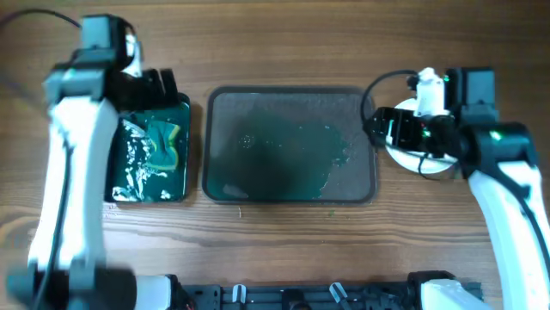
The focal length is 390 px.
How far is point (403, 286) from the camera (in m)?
0.73
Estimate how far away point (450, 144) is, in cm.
51.2
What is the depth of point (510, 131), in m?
0.47
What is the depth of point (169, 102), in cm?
69.0
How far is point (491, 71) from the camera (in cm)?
51.7
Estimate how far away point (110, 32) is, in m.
0.55
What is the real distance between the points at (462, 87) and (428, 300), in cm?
35.5
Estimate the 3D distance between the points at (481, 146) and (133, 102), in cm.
49.7
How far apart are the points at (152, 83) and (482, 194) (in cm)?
52.6
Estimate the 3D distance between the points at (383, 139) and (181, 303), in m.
0.46
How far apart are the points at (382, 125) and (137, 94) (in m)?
0.40
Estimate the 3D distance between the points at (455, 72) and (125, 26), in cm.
47.9
